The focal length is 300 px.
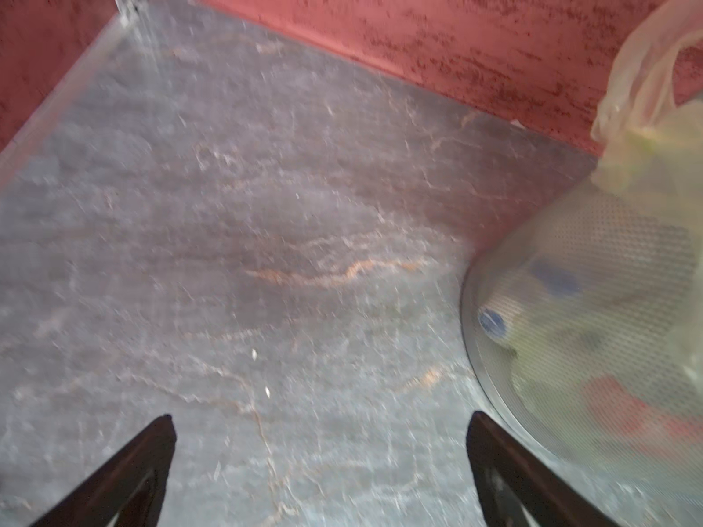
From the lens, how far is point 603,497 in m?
0.282

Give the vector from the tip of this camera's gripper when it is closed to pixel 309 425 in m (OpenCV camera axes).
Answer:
(-0.023, 0.068, 0.132)

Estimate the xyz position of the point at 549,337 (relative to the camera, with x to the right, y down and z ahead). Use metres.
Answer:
(0.141, 0.049, 0.230)

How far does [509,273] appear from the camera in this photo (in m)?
0.261

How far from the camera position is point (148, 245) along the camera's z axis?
0.235 m

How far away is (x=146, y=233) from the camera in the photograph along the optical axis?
23.7 cm

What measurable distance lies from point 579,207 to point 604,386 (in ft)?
0.358

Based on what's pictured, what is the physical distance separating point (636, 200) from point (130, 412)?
0.323m

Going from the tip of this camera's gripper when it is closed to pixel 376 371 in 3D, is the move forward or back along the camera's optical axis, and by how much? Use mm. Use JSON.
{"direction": "forward", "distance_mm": 163}

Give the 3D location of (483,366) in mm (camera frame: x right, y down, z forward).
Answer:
(114, 85, 274)

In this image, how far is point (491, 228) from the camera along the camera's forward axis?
1.173ft

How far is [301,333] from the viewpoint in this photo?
249mm

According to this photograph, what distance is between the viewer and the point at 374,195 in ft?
1.064

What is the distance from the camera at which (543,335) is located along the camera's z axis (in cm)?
23.4

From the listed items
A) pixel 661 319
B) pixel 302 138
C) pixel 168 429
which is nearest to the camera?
pixel 168 429

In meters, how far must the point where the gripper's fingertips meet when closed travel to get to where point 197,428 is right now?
0.161

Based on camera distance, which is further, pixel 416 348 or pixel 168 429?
pixel 416 348

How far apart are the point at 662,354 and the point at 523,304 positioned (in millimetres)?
77

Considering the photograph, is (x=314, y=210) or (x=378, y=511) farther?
(x=314, y=210)

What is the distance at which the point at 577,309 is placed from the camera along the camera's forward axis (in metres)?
0.206

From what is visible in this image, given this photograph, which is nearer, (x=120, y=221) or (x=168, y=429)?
(x=168, y=429)

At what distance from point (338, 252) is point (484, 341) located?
150mm

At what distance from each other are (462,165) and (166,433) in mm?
388

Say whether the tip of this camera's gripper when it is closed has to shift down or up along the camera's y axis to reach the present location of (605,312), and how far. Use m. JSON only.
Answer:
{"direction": "up", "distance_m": 0.023}

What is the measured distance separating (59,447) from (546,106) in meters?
0.620

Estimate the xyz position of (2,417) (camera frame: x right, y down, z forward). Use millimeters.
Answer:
(-229, 95, 170)

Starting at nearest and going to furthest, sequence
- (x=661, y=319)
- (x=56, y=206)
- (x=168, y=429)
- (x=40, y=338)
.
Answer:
(x=168, y=429)
(x=661, y=319)
(x=40, y=338)
(x=56, y=206)
